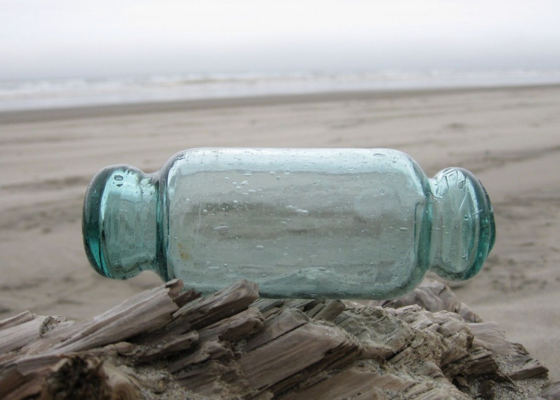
Let's figure out how wide the aqua colored glass is.
Answer: Somewhere near 4.9 cm.
How long is the aqua colored glass?
Answer: About 13.8 cm, I think.
What's the camera's distance to the aqua colored glass?
Answer: Looks like 29.0 cm.
